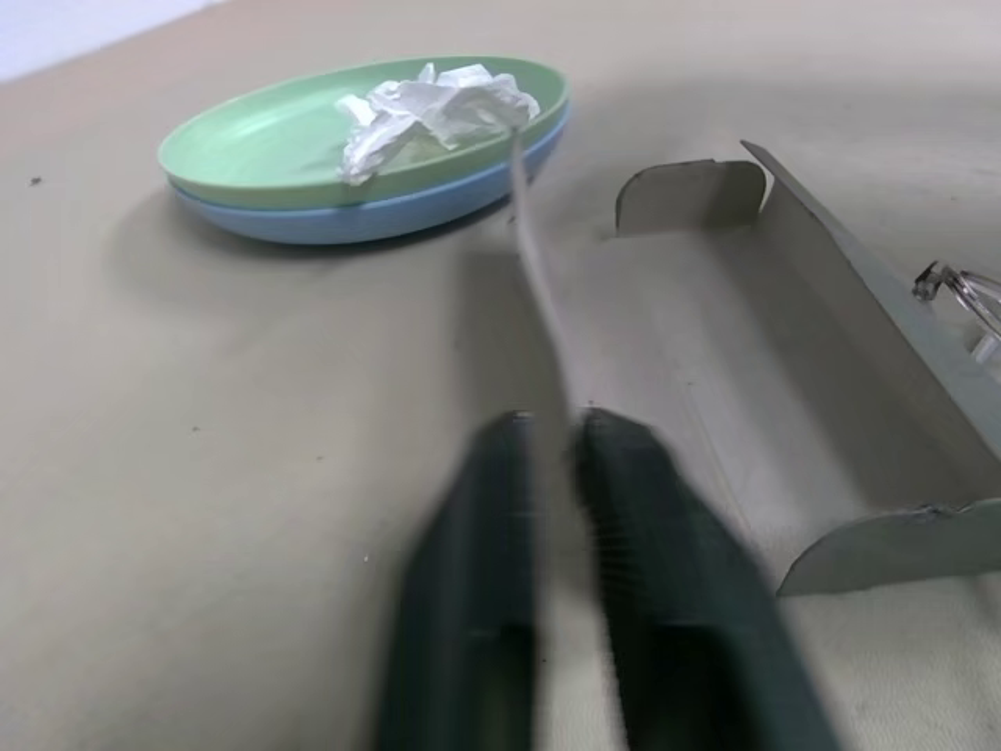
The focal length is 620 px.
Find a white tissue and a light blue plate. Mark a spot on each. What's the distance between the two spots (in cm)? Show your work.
White tissue: at (457, 108), depth ≈ 22.7 cm
Light blue plate: at (377, 219), depth ≈ 23.2 cm
Offset across the image ≈ 5.1 cm
Depth offset = 23.2 - 22.7 = 0.5 cm
Straight-line distance = √(offset across the image² + depth offset²) = √(5.1² + 0.5²) = 5.1 cm
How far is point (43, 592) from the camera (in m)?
0.145
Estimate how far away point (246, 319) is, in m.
0.224
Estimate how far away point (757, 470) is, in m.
0.149
